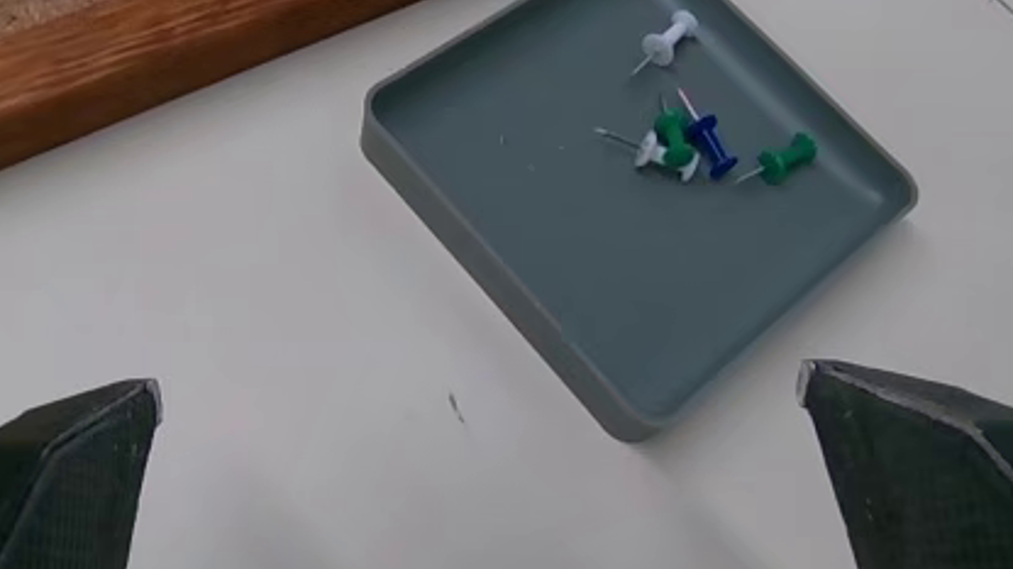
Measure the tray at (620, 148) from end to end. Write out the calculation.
Actual size ≈ 8.9 cm
Opposite edges: (498, 9), (774, 322)
Size in pixels = sqrt((774 - 498)^2 + (322 - 9)^2) = 417 px
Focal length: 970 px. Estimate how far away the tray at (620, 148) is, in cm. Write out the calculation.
Depth = focal length * actual size / size in pixels = 970 * 8.9 / 417 = 20.7 cm
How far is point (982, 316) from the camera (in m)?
0.21
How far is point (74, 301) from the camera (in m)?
0.18
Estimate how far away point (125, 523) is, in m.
0.09
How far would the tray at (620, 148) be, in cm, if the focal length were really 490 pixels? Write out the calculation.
Depth = focal length * actual size / size in pixels = 490 * 8.9 / 417 = 10.5 cm
